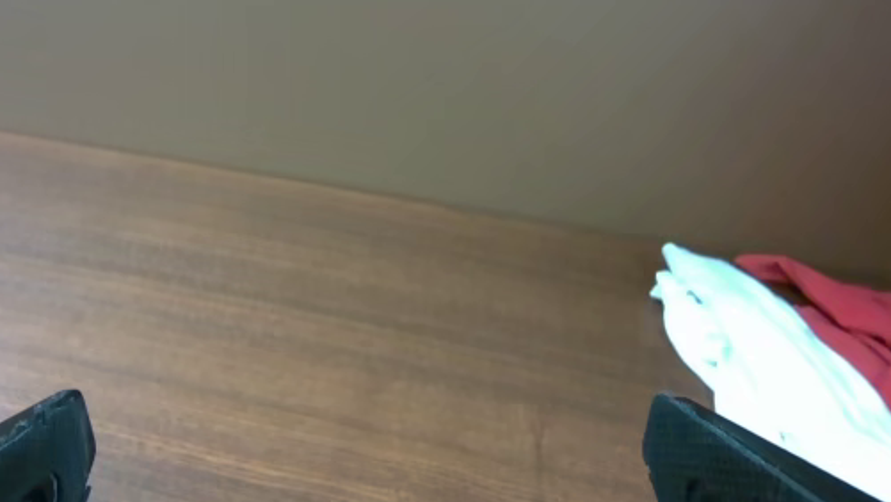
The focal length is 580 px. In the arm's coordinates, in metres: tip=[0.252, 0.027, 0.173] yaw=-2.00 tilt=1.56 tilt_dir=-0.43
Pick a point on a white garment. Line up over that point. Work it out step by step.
White garment: pixel (797, 396)
Spot straight below the gripper: below the image
Error right in the image: about 0.290 m
Error up in the image: about 0.215 m
Image right, in the arm's axes = (cos(yaw), sin(yaw)) = (cos(-2.00), sin(-2.00)) = (-0.416, -0.909)
Image up, in the arm's axes = (-sin(yaw), cos(yaw)) = (0.909, -0.416)
Move = error right * image right + error up * image up = 0.290 * (-0.416, -0.909) + 0.215 * (0.909, -0.416) = (0.075, -0.353) m
Target = tip + move = (0.252, 0.027) + (0.075, -0.353) = (0.327, -0.326) m
Distance to move = sqrt(0.075^2 + (-0.353)^2) = 0.361 m
Lined up before the move (within 0.02 m)? 0.361 >= 0.02, so no
